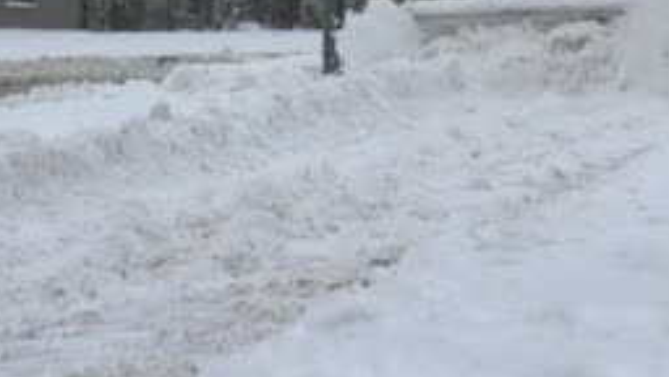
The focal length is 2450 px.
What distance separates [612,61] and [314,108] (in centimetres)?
326

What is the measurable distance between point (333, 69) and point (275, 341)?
1153 centimetres

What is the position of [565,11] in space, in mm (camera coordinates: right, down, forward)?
(1658, -1265, 17589)

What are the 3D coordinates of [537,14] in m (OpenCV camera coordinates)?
(1.46, -1.25, 17.69)

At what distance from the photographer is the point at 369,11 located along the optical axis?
1864cm

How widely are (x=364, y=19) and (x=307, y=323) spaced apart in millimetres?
11992

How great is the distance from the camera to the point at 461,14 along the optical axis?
18.1 m

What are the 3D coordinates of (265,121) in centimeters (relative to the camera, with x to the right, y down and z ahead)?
(-39, -37, 1380)

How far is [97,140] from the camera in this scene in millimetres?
12009

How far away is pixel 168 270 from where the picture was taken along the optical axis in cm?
861

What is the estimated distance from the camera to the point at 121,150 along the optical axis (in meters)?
12.1

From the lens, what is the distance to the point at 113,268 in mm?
8701

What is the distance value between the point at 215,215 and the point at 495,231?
4.97 ft

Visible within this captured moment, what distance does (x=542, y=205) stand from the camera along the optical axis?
10.2 metres

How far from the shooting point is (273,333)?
701 centimetres

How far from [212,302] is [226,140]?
5.29 metres

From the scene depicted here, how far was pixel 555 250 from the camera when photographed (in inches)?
329
